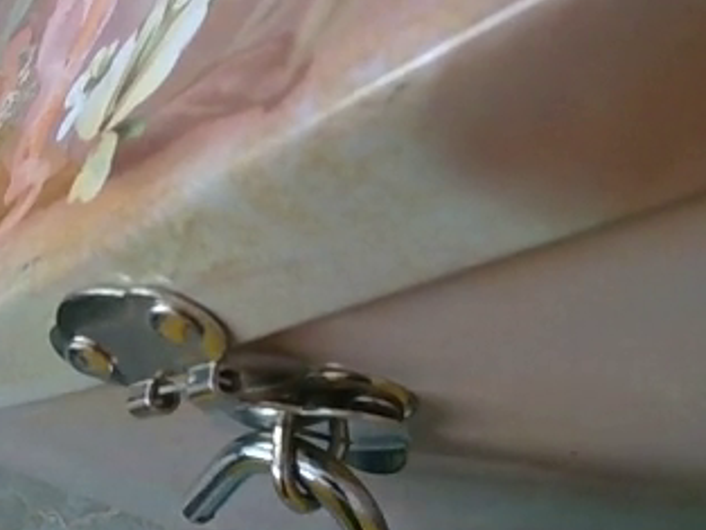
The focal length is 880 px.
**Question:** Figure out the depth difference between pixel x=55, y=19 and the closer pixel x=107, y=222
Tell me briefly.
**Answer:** Approximately 6.0 cm.

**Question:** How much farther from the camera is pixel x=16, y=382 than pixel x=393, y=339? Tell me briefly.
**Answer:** That's about 2.4 cm.

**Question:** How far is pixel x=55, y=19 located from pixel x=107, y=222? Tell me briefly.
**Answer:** Roughly 7.4 cm.

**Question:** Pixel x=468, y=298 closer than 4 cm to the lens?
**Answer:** nope

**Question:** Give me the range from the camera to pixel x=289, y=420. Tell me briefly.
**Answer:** Depth: 8.1 cm.

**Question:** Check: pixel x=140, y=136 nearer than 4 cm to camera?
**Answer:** nope

